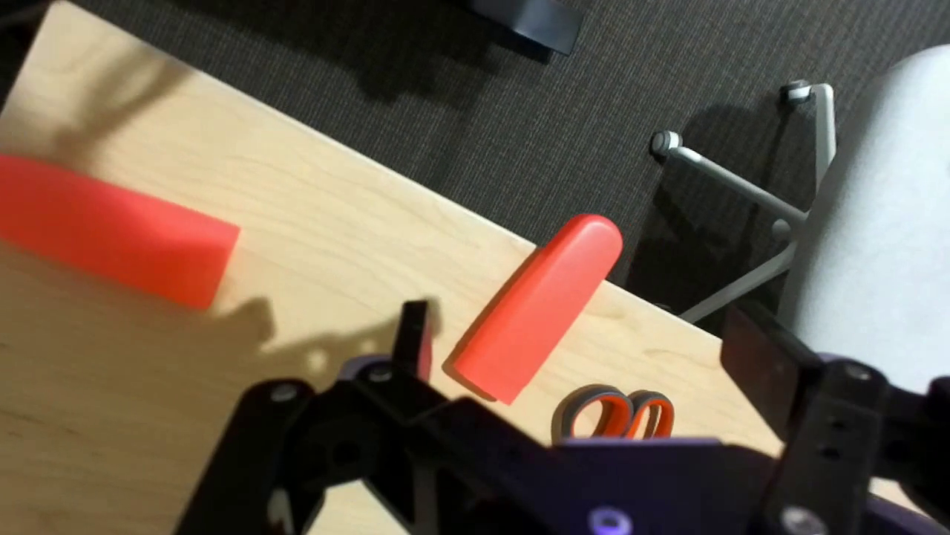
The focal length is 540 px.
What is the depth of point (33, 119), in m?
0.24
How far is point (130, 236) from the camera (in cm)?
24.1
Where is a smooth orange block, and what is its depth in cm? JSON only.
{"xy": [116, 232], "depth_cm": 24.0}
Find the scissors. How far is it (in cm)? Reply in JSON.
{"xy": [625, 409], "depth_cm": 32.8}
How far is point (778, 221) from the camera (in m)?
1.25
